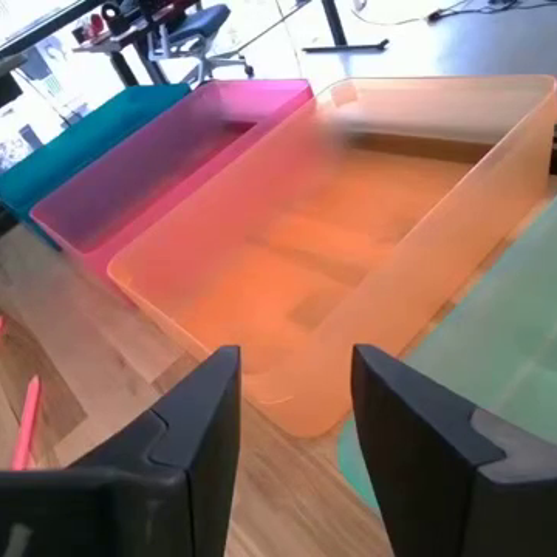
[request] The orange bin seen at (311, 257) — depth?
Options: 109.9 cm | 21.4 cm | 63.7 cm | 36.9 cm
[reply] 36.9 cm
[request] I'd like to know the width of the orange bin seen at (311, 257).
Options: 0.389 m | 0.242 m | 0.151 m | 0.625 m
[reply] 0.242 m
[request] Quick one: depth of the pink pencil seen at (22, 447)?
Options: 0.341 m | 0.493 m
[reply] 0.341 m
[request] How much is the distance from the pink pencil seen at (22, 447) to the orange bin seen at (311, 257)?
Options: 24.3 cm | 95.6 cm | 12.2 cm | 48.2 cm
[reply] 24.3 cm
